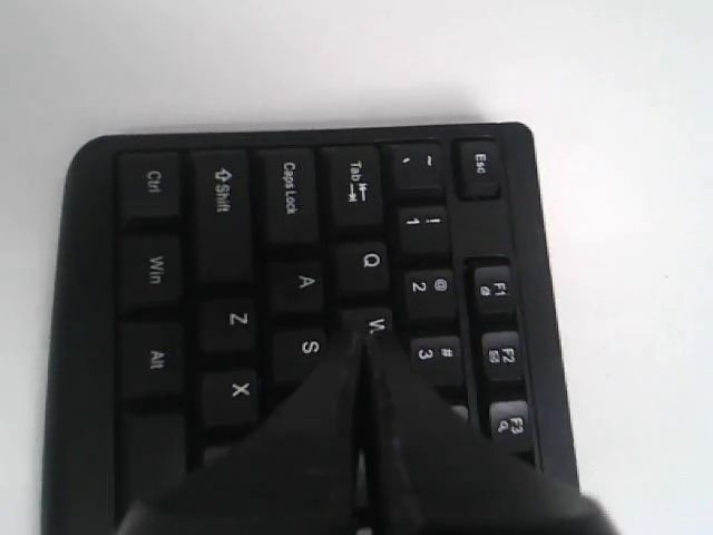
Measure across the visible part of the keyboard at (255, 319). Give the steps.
Actual size ≈ 14.1 cm
Opposite edges: (51, 341), (550, 288)
Size in pixels = √((550 − 51)² + (341 − 288)²) = 502 px
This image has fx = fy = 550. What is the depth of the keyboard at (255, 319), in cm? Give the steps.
Distance from the camera = focal length × actual size / size in pixels = 550 × 14.1 / 502 = 15.4 cm
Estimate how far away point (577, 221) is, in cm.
19.0
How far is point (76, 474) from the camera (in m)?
0.142
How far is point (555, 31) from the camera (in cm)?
20.0
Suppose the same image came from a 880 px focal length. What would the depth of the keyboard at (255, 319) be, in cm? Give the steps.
Distance from the camera = focal length × actual size / size in pixels = 880 × 14.1 / 502 = 24.7 cm
